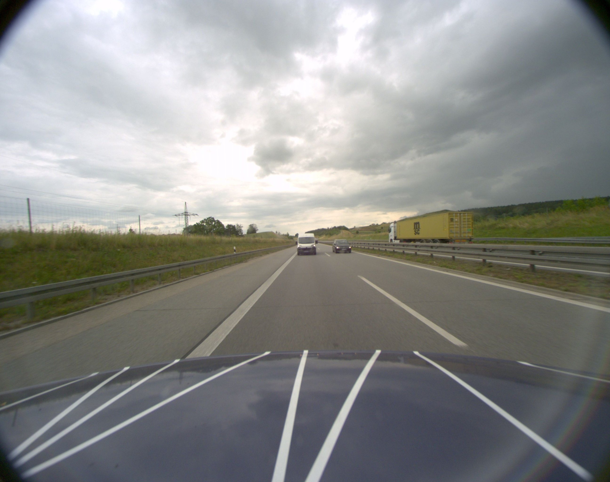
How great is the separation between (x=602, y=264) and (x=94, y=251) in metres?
17.4

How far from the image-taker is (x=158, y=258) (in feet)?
38.8

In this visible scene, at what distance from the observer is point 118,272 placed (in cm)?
861

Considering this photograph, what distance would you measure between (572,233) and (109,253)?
35705mm

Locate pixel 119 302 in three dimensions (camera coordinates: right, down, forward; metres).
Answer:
(-5.67, 1.80, 6.52)

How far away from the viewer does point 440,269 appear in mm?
10696

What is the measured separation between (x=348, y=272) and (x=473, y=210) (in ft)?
50.9

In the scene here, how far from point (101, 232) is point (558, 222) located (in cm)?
3891

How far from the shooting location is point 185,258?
13.7 metres

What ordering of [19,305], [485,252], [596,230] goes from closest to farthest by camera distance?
[19,305]
[485,252]
[596,230]

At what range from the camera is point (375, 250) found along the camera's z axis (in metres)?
24.4

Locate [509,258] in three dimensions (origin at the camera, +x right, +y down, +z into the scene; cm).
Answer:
(750, 56, 791)

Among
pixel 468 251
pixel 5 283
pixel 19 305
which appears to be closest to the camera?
pixel 19 305

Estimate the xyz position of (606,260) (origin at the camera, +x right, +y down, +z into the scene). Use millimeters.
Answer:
(8077, 462, 5769)

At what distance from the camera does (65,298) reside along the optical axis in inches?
205

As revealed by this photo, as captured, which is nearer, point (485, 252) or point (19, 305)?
point (19, 305)

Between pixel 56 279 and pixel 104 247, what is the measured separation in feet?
11.8

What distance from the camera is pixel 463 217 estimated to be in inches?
750

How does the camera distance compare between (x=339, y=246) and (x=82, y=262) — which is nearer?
(x=82, y=262)

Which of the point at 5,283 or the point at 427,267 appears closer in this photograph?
the point at 5,283

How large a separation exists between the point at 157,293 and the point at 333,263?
10055 millimetres

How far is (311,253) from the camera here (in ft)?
85.9

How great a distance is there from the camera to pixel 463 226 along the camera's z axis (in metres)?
19.1
